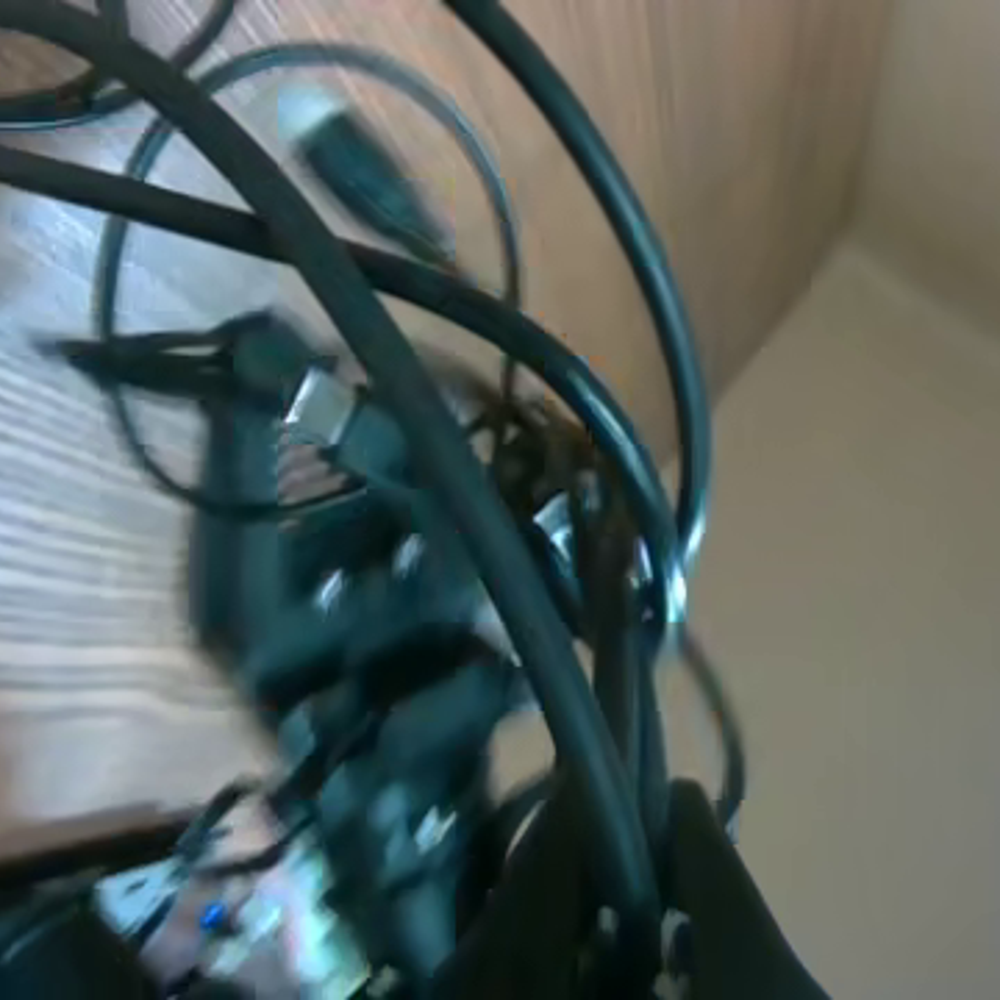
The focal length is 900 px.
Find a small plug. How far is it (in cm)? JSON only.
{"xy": [320, 123], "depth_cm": 30.1}
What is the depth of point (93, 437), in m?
0.306
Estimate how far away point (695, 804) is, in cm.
8.5
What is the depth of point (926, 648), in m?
0.919
